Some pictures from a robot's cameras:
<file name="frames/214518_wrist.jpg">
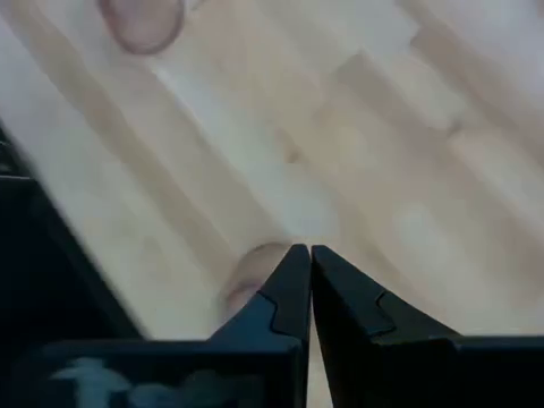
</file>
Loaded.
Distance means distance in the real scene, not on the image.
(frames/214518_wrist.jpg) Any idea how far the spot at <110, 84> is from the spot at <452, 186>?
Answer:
288 mm
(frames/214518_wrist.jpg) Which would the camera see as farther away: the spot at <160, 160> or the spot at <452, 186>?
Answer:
the spot at <160, 160>
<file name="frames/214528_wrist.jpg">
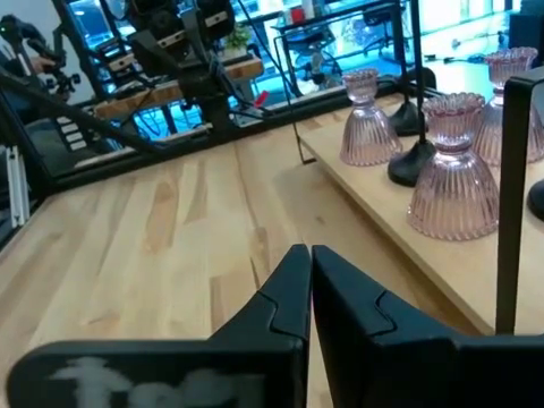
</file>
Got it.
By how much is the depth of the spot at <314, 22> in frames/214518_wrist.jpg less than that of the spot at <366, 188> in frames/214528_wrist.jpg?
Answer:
66 mm
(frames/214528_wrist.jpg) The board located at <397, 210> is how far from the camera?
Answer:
308 mm
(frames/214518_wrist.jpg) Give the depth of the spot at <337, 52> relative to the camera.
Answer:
279 mm
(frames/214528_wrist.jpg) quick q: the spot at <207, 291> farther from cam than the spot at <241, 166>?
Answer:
no
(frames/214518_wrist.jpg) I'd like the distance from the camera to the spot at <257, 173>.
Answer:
287 mm
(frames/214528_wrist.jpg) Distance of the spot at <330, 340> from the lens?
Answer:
83 mm
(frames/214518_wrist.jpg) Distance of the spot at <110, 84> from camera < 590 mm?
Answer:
yes
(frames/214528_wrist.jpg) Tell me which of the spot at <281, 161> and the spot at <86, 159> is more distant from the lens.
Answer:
the spot at <86, 159>
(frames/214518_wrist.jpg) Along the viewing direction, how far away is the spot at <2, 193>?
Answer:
297 mm
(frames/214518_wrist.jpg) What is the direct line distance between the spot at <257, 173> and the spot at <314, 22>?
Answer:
126 mm
